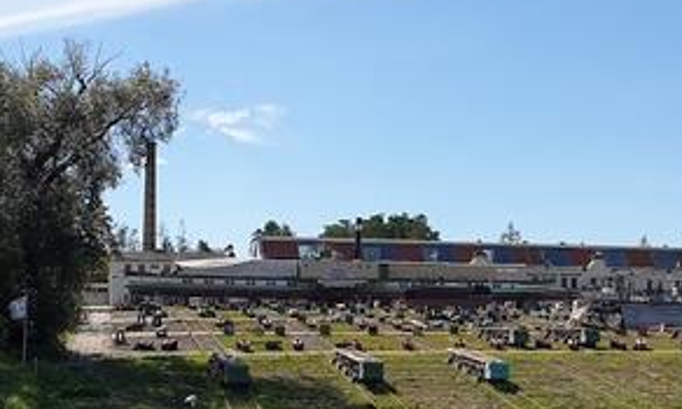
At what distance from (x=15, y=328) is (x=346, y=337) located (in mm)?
19318

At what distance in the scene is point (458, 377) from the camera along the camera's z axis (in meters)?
56.5

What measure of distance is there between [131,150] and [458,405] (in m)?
18.8

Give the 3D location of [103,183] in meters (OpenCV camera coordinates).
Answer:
(-9.99, -0.86, 59.08)

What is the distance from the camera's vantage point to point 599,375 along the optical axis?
58312 mm

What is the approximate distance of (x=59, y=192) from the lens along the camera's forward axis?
57973 millimetres

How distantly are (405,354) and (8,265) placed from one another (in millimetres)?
17957

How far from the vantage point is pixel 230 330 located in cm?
7561

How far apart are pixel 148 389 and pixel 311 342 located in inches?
688

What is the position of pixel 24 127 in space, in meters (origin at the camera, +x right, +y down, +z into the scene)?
(-12.71, -3.09, 56.71)

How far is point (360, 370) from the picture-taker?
55305 millimetres

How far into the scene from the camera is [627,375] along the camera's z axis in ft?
192

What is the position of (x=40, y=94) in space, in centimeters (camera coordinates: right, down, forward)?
(-1243, -456, 5846)

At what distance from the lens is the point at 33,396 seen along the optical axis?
4968 cm

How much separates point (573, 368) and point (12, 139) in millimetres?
25863

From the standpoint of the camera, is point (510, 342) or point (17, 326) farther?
point (510, 342)

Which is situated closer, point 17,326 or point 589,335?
point 17,326

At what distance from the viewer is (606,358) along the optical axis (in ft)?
207

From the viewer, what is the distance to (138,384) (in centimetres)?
5269

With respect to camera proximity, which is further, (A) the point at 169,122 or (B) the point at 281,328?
(B) the point at 281,328

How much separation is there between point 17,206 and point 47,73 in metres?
6.42
